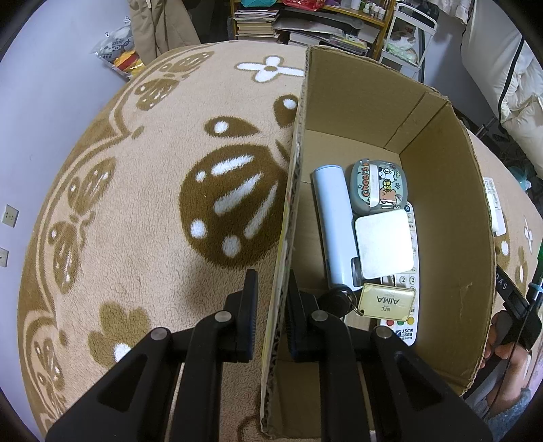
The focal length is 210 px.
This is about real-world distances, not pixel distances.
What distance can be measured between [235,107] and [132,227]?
18.5cm

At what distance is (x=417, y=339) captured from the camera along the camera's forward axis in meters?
0.135

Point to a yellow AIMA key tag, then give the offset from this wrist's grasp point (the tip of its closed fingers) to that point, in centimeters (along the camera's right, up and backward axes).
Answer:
(387, 300), offset (9.3, -2.7, -0.6)

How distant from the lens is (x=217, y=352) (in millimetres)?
61

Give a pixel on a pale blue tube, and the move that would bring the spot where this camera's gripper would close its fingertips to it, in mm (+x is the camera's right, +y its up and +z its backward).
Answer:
[334,221], offset (54, 35, -35)

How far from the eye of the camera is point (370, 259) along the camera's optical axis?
15.0 centimetres

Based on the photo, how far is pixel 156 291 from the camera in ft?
0.548

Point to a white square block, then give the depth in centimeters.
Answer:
(385, 243), 14.5 centimeters

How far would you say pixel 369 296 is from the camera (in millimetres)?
142

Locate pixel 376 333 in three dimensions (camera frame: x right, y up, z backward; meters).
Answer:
(0.042, -0.043, -0.065)

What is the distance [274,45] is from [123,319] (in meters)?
0.500

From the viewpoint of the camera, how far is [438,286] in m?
0.130

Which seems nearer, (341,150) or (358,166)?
(358,166)

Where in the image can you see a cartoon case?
(378, 185)

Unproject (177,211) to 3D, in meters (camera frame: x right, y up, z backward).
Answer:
(-0.088, 0.010, -0.189)

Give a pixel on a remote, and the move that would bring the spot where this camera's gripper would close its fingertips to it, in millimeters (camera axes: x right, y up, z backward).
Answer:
(405, 326), offset (122, -58, -10)

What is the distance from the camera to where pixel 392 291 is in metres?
0.137

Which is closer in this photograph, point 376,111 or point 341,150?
point 376,111

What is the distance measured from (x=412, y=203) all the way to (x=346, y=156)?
0.089 meters

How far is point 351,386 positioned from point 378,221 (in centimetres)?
13.0

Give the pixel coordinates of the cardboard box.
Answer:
[451, 217]

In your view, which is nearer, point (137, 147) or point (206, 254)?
point (206, 254)

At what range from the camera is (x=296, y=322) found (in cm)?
7.7
